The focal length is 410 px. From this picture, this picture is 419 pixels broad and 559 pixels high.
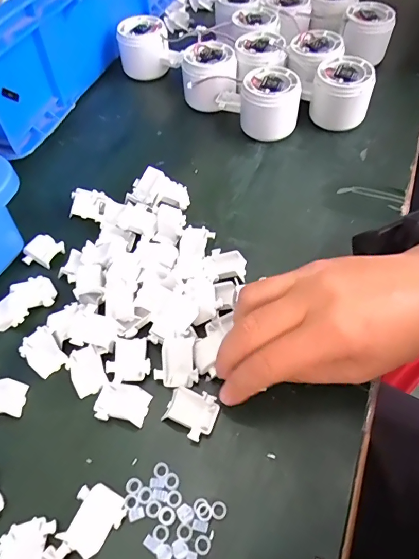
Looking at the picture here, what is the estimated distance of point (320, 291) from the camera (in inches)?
8.80

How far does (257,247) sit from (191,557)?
22.0 centimetres

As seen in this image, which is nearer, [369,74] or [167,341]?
[167,341]

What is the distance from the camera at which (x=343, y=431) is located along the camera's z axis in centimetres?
25.8

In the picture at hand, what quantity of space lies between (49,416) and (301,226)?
0.247 meters

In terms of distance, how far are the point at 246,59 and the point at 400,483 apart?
1.431 feet

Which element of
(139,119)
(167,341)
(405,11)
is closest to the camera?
(167,341)

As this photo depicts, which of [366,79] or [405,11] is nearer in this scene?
[366,79]

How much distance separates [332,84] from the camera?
388 mm

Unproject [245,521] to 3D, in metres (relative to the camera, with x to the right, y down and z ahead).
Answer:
(0.020, 0.136, 0.229)

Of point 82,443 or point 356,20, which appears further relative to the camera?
point 356,20

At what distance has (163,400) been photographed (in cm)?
27.1

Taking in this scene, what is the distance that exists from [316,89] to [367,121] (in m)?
0.064

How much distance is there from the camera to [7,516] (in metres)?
0.233

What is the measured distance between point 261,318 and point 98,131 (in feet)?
1.055

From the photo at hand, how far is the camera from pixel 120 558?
220 millimetres

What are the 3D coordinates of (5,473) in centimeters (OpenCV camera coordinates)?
(-12.5, 11.9, 25.0)

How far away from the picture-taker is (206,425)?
0.834 ft

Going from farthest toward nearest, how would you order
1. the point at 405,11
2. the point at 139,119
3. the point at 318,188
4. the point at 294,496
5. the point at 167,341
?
the point at 405,11 > the point at 139,119 > the point at 318,188 > the point at 167,341 > the point at 294,496

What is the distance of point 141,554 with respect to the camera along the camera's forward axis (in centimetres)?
22.1

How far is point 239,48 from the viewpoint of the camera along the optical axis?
436 millimetres

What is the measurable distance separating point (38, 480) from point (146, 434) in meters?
0.069

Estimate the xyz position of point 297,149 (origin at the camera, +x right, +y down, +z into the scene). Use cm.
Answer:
(8.9, -13.2, 41.2)
